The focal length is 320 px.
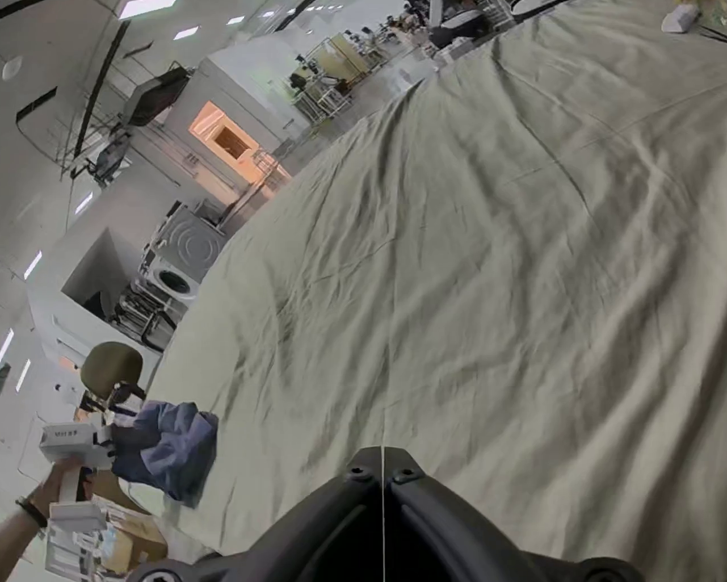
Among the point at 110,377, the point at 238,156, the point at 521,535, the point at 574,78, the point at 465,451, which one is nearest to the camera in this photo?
the point at 521,535

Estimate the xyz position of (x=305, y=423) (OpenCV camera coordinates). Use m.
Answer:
(-0.060, 0.132, 0.303)

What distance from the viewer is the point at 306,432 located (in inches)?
11.51

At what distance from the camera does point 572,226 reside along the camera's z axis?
222mm

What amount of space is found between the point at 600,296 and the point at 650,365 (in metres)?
0.061

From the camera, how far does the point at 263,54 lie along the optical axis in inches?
236.38

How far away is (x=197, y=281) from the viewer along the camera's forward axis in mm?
2598

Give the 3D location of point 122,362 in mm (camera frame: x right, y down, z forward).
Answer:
(-1443, 394, 1545)

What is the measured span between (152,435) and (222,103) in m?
7.852

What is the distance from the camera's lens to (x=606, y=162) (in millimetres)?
227

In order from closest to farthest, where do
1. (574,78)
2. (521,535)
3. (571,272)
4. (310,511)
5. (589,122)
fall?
(310,511) < (521,535) < (571,272) < (589,122) < (574,78)

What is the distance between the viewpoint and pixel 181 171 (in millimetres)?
6806

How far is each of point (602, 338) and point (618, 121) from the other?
25.7 cm

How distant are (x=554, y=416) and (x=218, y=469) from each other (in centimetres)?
41.0

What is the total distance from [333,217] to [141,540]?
198.7 centimetres

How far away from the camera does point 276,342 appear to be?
17.40 inches

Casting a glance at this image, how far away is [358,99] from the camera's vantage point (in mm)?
5068

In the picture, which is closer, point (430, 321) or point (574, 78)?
point (430, 321)

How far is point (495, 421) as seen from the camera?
0.181 metres

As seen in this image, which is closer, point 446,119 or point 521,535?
point 521,535

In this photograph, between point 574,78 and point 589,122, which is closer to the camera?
point 589,122

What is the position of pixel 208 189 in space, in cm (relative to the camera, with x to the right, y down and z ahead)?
(-378.8, -249.8, 711.3)

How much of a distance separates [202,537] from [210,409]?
222 mm
